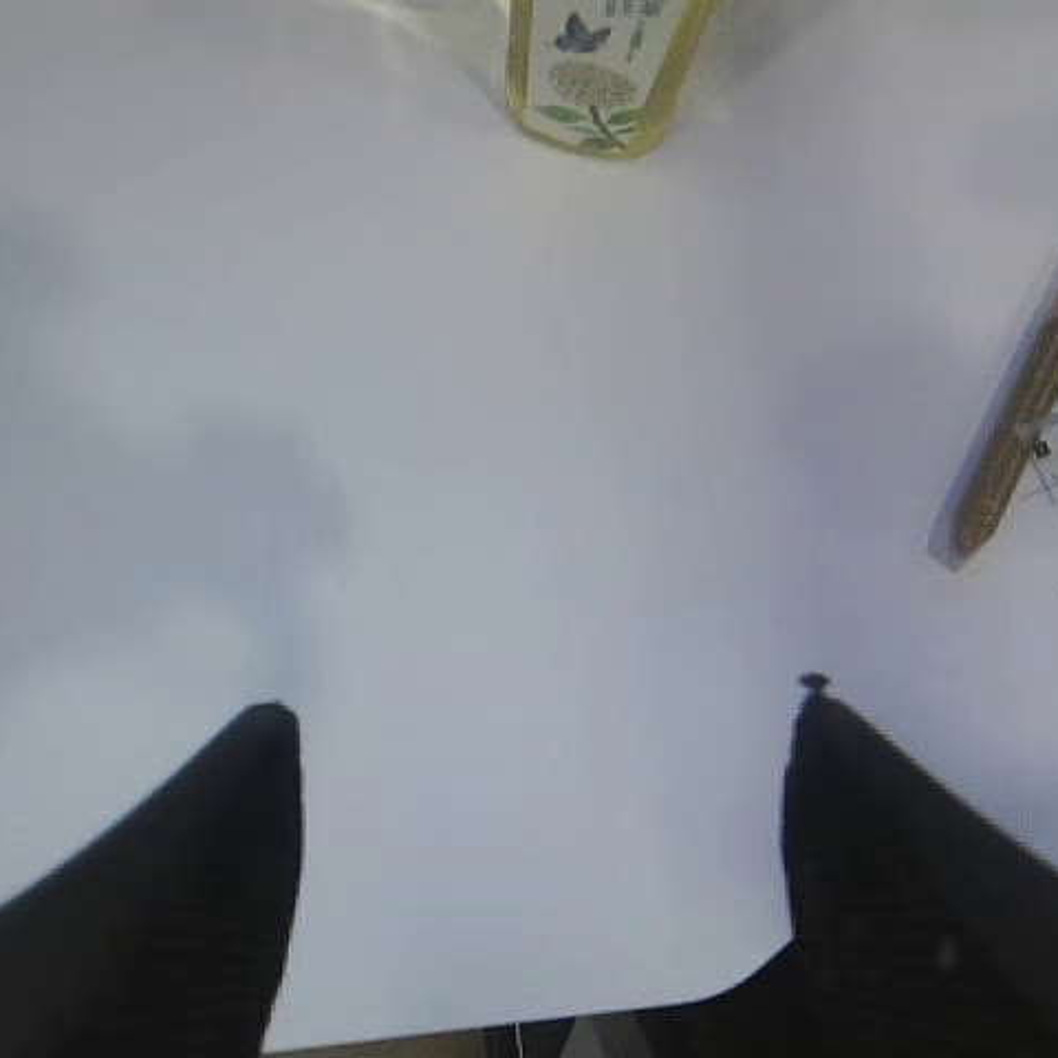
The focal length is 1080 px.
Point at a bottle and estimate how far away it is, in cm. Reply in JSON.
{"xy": [609, 78], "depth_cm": 34.1}
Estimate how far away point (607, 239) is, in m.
0.39
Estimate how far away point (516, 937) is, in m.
0.35
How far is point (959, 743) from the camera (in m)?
0.37
